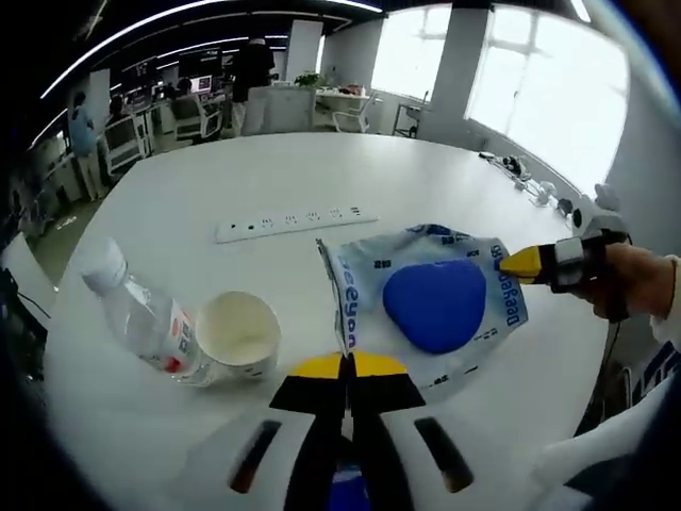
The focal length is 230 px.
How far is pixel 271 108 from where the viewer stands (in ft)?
3.87

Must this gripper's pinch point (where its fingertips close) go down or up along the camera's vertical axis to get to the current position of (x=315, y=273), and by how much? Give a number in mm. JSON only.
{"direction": "up", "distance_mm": 23}

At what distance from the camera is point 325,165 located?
576 millimetres

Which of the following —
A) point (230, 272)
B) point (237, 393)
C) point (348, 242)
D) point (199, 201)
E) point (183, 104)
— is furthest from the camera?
point (183, 104)

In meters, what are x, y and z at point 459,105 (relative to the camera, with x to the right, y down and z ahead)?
(1.325, -1.747, 1.999)

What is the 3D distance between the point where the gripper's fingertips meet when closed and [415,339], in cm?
5.7

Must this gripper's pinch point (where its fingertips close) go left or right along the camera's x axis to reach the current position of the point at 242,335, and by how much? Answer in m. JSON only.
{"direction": "left", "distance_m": 0.111}

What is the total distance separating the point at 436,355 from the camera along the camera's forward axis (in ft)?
0.49

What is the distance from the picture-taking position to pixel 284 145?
2.201ft

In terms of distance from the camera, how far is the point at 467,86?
177.4 cm

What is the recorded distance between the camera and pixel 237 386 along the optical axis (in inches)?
7.20

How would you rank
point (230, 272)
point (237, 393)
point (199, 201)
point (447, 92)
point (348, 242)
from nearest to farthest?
point (237, 393) → point (230, 272) → point (348, 242) → point (199, 201) → point (447, 92)

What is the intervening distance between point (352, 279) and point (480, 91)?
283.2cm

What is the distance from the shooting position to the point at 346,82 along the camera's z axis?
4142 mm

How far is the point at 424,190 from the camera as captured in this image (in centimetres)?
56.2

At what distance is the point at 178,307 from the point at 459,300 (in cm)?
22.2

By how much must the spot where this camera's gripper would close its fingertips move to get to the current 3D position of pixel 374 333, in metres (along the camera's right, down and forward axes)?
(0.019, 0.001, 0.012)

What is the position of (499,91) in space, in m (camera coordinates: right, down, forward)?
(1.614, -1.721, 1.486)

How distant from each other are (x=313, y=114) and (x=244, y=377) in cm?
150.9

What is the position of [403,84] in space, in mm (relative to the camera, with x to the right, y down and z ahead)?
(908, -2721, 2795)

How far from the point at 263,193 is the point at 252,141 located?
0.41 m

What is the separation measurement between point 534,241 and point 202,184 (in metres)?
0.92

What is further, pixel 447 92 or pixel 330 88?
pixel 330 88

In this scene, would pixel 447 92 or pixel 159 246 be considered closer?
pixel 159 246

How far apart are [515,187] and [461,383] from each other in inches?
41.54

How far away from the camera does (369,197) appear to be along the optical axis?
0.48 metres

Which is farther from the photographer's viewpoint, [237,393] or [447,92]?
[447,92]
